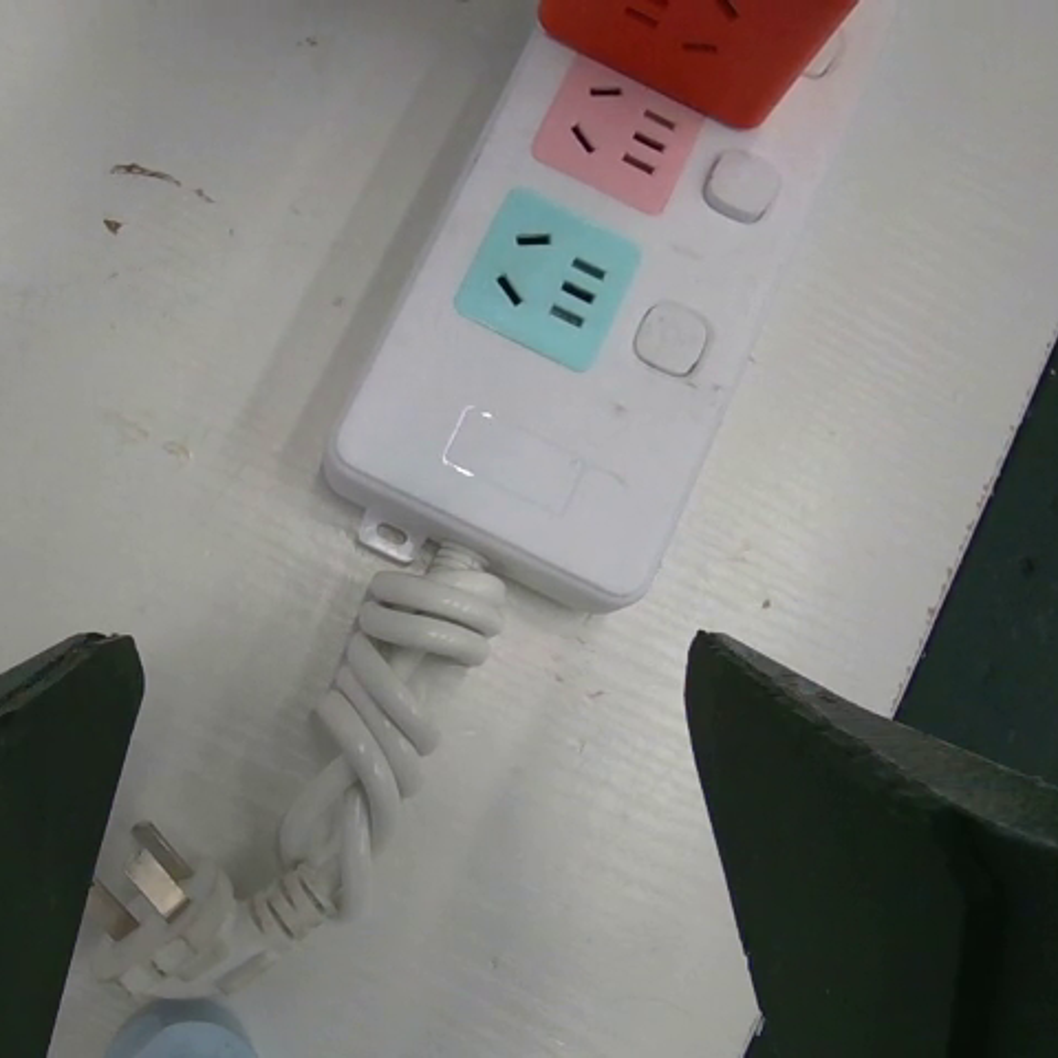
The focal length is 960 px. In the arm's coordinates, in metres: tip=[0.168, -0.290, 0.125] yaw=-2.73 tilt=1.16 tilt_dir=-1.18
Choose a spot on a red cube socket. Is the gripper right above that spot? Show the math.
Red cube socket: pixel (721, 54)
Going straight down, the gripper lands at: (396, 702)
Error right in the image ≈ 0.066 m
Error up in the image ≈ 0.131 m
Image right, in the arm's axes = (cos(yaw), sin(yaw)) = (cos(-2.73), sin(-2.73)) = (-0.916, -0.400)
Image up, in the arm's axes = (-sin(yaw), cos(yaw)) = (0.400, -0.916)
Move = error right · image right + error up · image up = 0.066 · (-0.916, -0.400) + 0.131 · (0.400, -0.916) = (-0.008, -0.146) m
New position = tip + move = (0.168, -0.290) + (-0.008, -0.146) = (0.160, -0.436) m
Length of the move = √((-0.008)² + (-0.146)²) = 0.146 m
Lined up (within 0.02 m)? 0.146 ≥ 0.02, so no
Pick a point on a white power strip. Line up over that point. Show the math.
White power strip: pixel (521, 446)
Going straight down, the gripper lands at: (396, 702)
Error right in the image ≈ 0.025 m
Error up in the image ≈ 0.052 m
Image right, in the arm's axes = (cos(yaw), sin(yaw)) = (cos(-2.73), sin(-2.73)) = (-0.916, -0.400)
Image up, in the arm's axes = (-sin(yaw), cos(yaw)) = (0.400, -0.916)
Move = error right · image right + error up · image up = 0.025 · (-0.916, -0.400) + 0.052 · (0.400, -0.916) = (-0.002, -0.058) m
New position = tip + move = (0.168, -0.290) + (-0.002, -0.058) = (0.166, -0.348) m
Length of the move = √((-0.002)² + (-0.058)²) = 0.058 m
Lined up before the move (within 0.02 m)? 0.058 ≥ 0.02, so no
